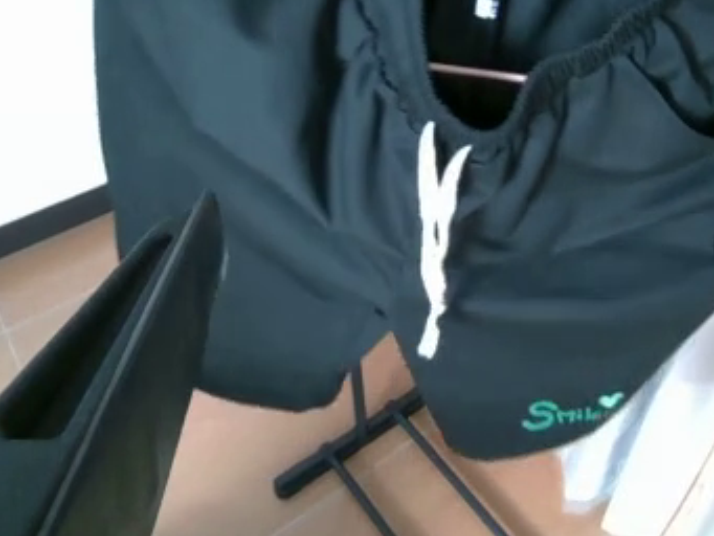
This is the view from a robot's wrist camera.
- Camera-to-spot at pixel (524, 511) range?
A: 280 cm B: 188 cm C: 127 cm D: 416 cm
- C
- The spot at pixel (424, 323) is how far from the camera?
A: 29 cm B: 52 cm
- B
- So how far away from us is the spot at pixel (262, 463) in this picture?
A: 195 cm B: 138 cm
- B
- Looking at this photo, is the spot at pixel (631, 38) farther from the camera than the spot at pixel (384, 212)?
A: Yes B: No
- B
